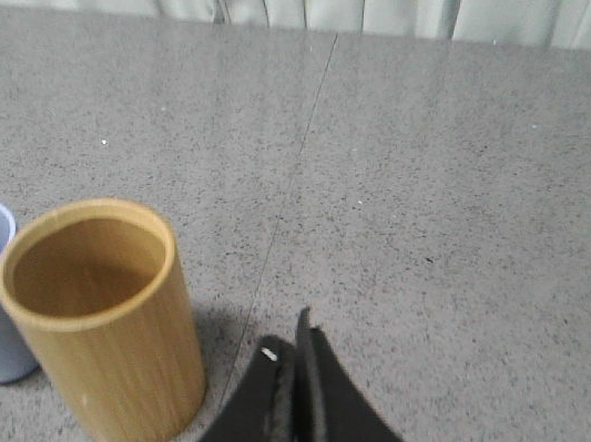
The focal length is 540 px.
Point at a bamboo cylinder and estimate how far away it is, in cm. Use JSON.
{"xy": [90, 284], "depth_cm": 31.1}
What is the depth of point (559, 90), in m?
0.578
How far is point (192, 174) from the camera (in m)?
0.498
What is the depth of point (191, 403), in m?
0.321
